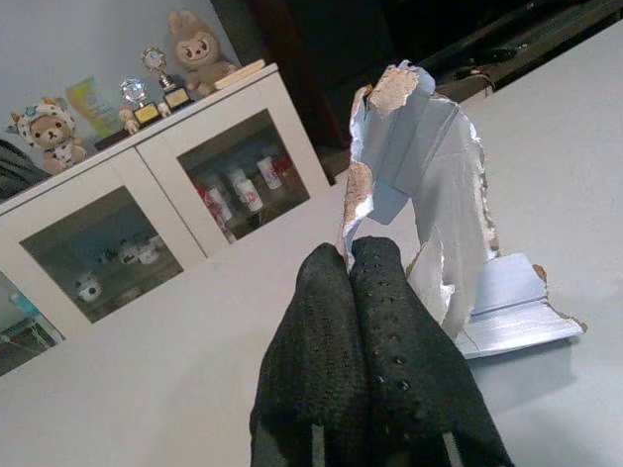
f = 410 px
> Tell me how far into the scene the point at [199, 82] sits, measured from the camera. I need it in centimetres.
roughly 109.4cm
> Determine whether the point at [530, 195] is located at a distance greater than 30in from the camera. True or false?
false
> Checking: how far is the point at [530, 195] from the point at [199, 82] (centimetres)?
roughly 96.4cm
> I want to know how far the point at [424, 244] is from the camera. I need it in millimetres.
roughly 129mm
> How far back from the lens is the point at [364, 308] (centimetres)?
roughly 7.1cm
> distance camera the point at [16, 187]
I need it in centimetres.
roughly 103.4cm
